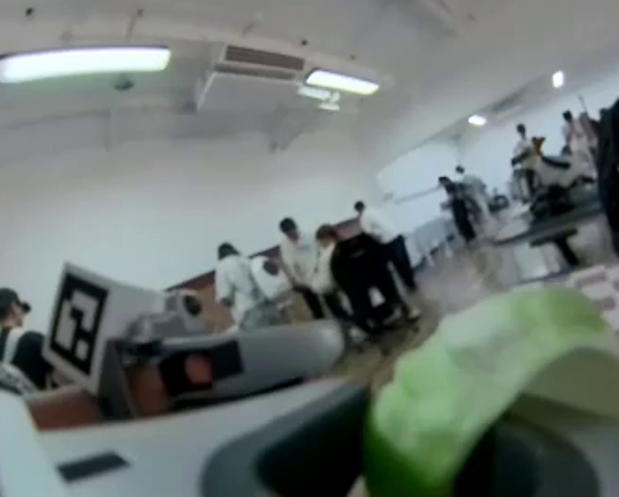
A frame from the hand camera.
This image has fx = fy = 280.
The range from the camera to point (422, 42) is 338 centimetres.
From the viewpoint of this photo, point (239, 19) is 239 centimetres away.
The camera sees point (397, 185) at a depth of 514 centimetres.
The actual distance between point (397, 185) and point (269, 352) is close to 539 centimetres.
The vector from point (239, 19) to point (422, 177) has a length of 415 centimetres.
